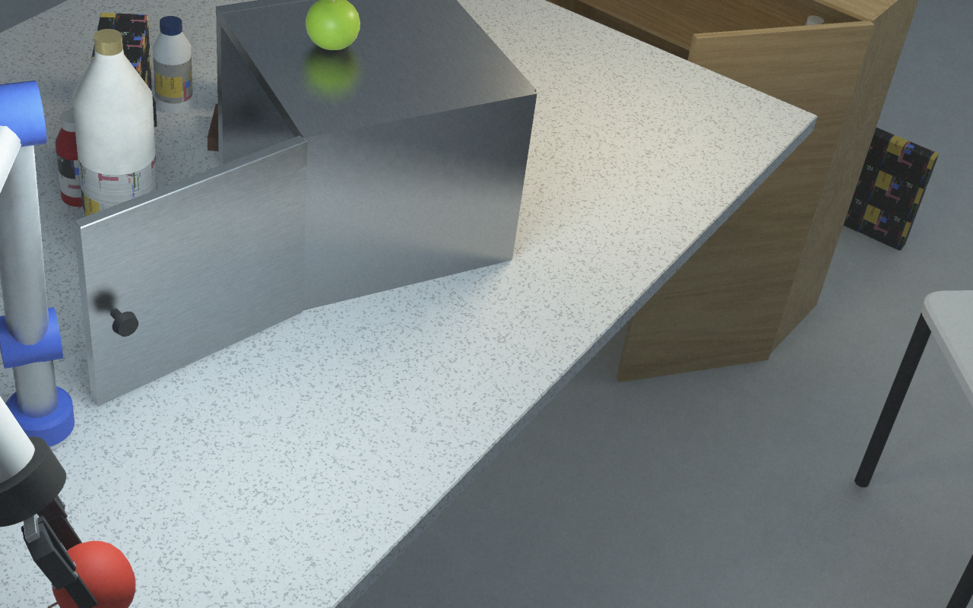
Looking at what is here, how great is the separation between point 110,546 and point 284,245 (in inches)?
18.93

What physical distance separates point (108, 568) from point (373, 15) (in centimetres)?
81.9

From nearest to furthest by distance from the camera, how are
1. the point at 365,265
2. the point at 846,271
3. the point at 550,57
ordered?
the point at 365,265
the point at 550,57
the point at 846,271

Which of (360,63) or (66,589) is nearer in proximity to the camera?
(66,589)

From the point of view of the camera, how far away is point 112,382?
5.230ft

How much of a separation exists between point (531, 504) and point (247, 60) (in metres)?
1.196

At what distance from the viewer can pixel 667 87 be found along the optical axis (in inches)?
87.69

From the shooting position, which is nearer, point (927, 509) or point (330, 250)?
point (330, 250)

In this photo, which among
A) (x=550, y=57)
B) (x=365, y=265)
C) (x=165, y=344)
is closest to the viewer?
(x=165, y=344)

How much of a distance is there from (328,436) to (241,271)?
210mm

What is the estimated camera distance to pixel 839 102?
2.592m

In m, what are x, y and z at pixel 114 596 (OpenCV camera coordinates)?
(-0.321, 0.253, 1.259)

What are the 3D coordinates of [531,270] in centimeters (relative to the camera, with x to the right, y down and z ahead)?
(5.8, -4.3, 186.1)

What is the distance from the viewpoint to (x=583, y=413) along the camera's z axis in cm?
284.1

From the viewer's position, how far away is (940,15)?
4228 millimetres

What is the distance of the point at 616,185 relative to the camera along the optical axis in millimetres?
2019

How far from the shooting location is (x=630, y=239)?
6.332 ft

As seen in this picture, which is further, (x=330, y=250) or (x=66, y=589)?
(x=330, y=250)

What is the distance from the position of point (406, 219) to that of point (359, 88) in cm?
16.7

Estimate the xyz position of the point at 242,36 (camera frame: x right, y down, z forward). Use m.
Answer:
(-0.290, -0.317, 1.734)

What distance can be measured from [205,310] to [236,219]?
11.9 centimetres

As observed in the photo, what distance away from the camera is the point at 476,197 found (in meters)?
1.770

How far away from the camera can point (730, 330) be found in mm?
2913
